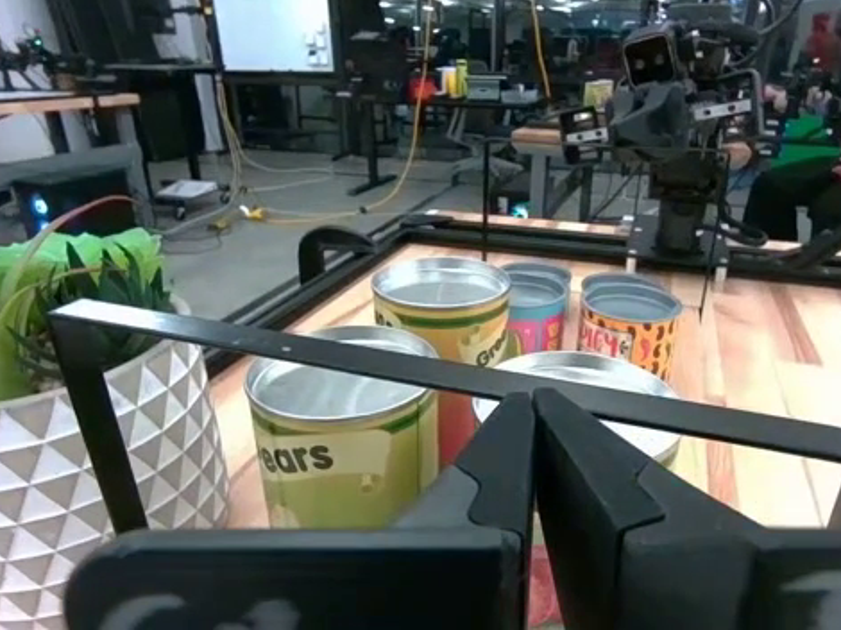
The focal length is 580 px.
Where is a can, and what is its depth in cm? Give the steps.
Location: (346, 426)
Edges: (258, 442), (437, 442)
Apparent size = 437 − 258 = 179 px
Real size ≈ 6.0 cm
Depth = focal length × real size / apparent size = 580 × 6.0 / 179 = 19.4 cm
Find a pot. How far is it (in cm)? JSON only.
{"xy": [2, 514], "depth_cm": 23.2}
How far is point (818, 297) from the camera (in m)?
0.66
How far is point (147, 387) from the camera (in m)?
0.25
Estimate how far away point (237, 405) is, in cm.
44.2
